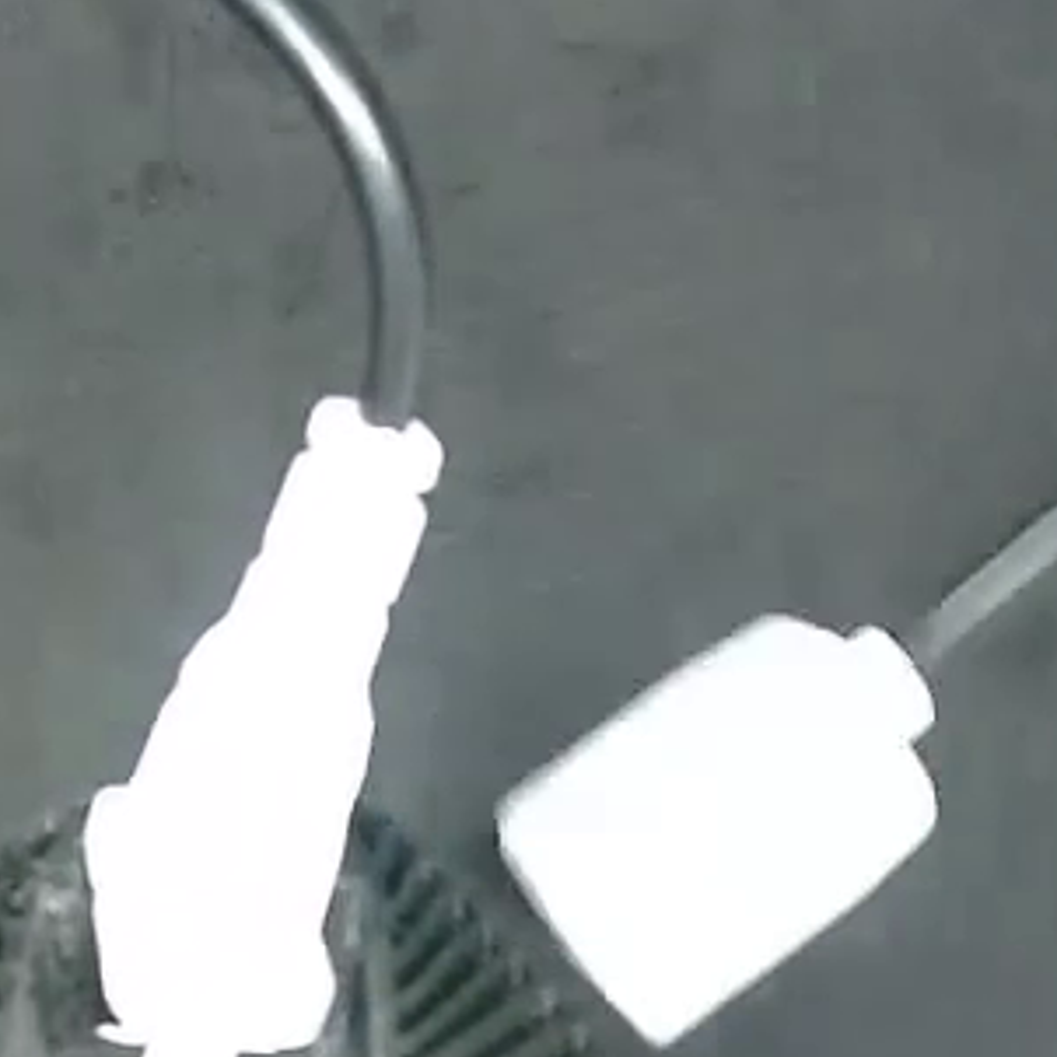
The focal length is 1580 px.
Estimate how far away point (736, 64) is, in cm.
20.0
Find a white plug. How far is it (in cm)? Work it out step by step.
Pixel: (757, 789)
Edges: (651, 687), (827, 923)
Size in the image = √((827 − 651)² + (923 − 687)²) = 294 px
Actual size ≈ 3.8 cm
Distance from the camera = focal length × actual size ÷ size in the image = 1580 × 3.8 ÷ 294 = 20.4 cm
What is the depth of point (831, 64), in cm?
20.2
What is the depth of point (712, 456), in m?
0.211
